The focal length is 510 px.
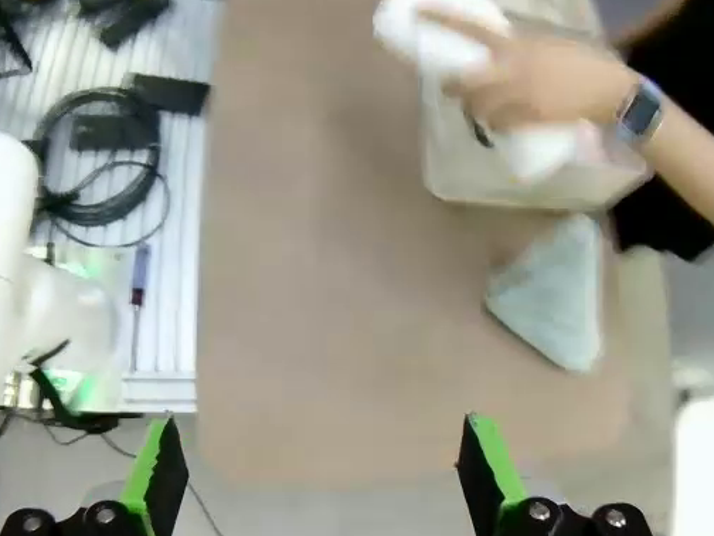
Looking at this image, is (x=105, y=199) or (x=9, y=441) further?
(x=9, y=441)

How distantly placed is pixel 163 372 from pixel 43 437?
0.905 meters

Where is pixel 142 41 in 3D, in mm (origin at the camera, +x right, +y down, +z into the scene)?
(-378, -407, 799)

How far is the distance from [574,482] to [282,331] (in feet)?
4.873

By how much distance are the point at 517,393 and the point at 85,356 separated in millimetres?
568

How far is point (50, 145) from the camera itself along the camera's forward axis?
0.712m

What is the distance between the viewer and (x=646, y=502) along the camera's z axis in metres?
1.640

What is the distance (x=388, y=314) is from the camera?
2.041 feet

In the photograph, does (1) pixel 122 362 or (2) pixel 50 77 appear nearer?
(1) pixel 122 362

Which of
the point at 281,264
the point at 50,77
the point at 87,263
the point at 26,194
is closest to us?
the point at 26,194

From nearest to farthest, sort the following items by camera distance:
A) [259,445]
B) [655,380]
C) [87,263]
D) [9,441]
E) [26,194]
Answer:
1. [26,194]
2. [259,445]
3. [87,263]
4. [9,441]
5. [655,380]

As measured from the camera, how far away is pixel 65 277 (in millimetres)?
521

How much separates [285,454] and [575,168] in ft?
1.572

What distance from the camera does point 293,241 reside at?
2.028 ft

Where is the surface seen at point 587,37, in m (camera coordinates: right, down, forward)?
(0.352, -0.348, 0.670)

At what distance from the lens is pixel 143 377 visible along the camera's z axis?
2.207ft

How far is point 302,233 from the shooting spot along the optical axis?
0.623 meters

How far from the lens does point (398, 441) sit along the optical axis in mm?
589

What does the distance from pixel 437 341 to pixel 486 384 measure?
0.088m

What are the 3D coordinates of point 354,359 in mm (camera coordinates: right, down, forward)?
(-2, 108, 600)

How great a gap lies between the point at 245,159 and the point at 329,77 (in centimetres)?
17.4

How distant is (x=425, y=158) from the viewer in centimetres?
67.3
